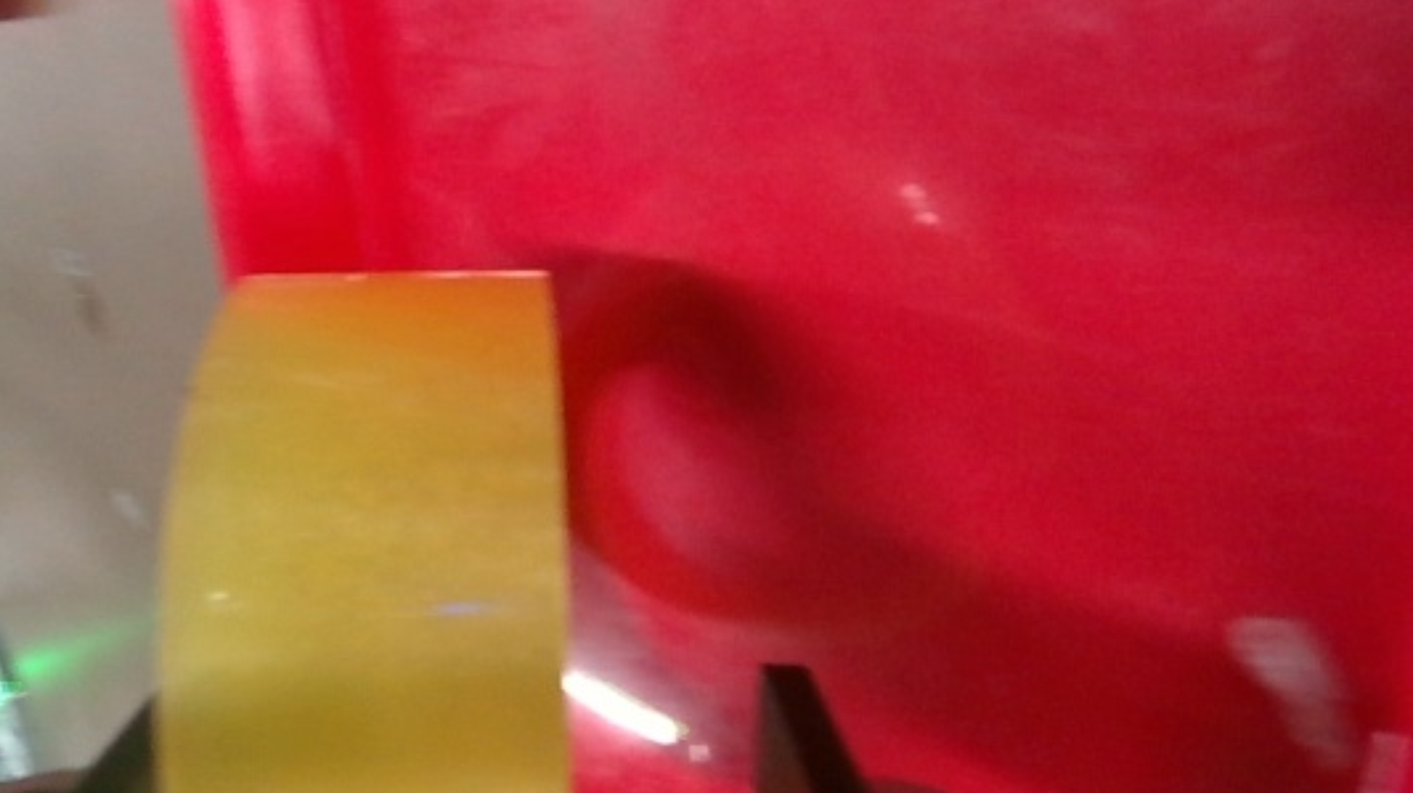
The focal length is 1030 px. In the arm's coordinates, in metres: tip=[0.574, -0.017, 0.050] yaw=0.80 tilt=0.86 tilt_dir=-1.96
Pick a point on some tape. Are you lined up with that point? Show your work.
Tape: pixel (367, 584)
Where the gripper would land if lowered vertically: (715, 558)
Error right in the image ≈ 0.017 m (measured in the arm's xy plane; from this camera angle, the point appears left of the landing spot)
Error up in the image ≈ 0.047 m (measured in the arm's xy plane; from this camera angle, the point appears below the landing spot)
Image right, in the arm's axes = (cos(yaw), sin(yaw)) = (cos(0.80), sin(0.80)) = (0.697, 0.717)
Image up, in the arm's axes = (-sin(yaw), cos(yaw)) = (-0.717, 0.697)
Move = error right × image right + error up × image up = 0.017 × (0.697, 0.717) + 0.047 × (-0.717, 0.697) = (-0.022, 0.045) m
Goal = tip + move = (0.574, -0.017) + (-0.022, 0.045) = (0.552, 0.028) m
Length of the move = √((-0.022)² + 0.045²) = 0.050 m
Lined up (within 0.02 m)? 0.050 ≥ 0.02, so no
